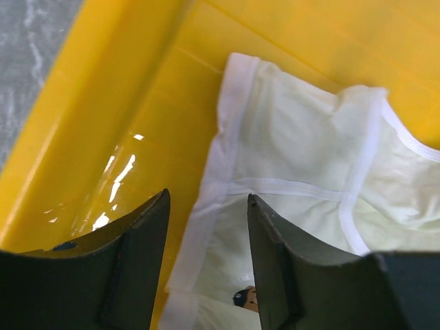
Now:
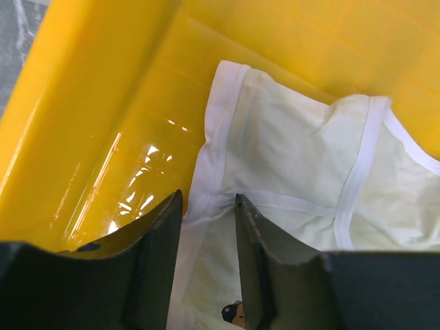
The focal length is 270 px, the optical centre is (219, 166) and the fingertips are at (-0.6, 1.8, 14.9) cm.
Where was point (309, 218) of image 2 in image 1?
[316, 202]
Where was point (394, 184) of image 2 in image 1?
[390, 168]
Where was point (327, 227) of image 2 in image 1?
[332, 210]
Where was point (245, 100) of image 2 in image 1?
[258, 90]
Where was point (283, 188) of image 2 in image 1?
[293, 174]
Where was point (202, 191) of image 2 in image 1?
[213, 179]
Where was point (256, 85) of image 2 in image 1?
[268, 76]
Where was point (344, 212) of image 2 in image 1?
[350, 195]
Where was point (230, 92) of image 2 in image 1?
[243, 83]
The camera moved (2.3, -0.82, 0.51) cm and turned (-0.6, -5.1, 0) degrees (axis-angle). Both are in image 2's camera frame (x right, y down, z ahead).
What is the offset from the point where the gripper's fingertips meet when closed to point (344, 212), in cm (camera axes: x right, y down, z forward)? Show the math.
Same point in image 1: (350, 195)
Lens distortion: small
Corrected for the turn = (350, 195) rotated by (0.6, 5.1, 0) degrees = (381, 194)
Shift in x = 381 - 344 = 37 px
Pixels from centre = 381 - 219 = 162 px
Depth = (focal length * move right - pixels from centre * move ahead) / shift = (270 * 2.3 - 162 * 0.51) / 37 = (621 - 82.62) / 37 = 538.38 / 37 = 14.6 cm
Right of the camera = (x - centre x) * depth / focal length = (344 - 219) * 14.6 / 270 = 6.8 cm
Down from the camera = (y - centre y) * depth / focal length = (212 - 166) * 14.6 / 270 = 2.5 cm
Offset = (right, down, depth) - fingertips = (6.8, 2.5, 14.6) - (-0.6, 1.8, 14.9) = (7.4, 0.7, -0.3) cm
Between the fingers? no
